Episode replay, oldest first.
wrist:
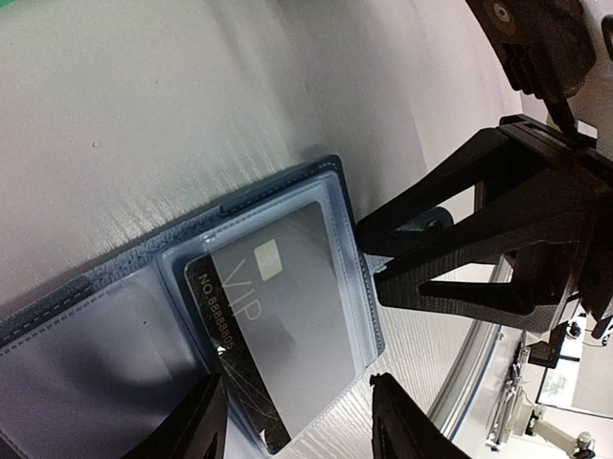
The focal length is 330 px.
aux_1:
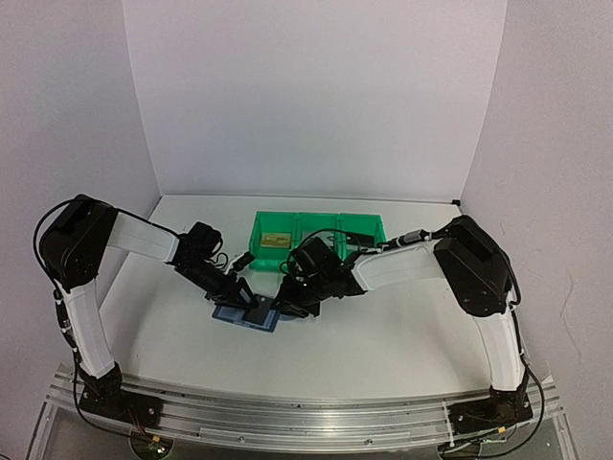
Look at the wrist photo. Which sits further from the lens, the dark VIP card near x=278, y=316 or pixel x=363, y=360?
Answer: pixel x=363, y=360
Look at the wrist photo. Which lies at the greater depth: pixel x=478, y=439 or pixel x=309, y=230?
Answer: pixel x=478, y=439
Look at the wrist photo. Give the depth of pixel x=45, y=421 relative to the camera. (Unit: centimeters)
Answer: 5.7cm
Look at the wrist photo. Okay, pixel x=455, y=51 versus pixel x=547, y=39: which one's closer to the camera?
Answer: pixel x=547, y=39
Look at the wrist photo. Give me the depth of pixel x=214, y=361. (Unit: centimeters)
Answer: 9.2cm
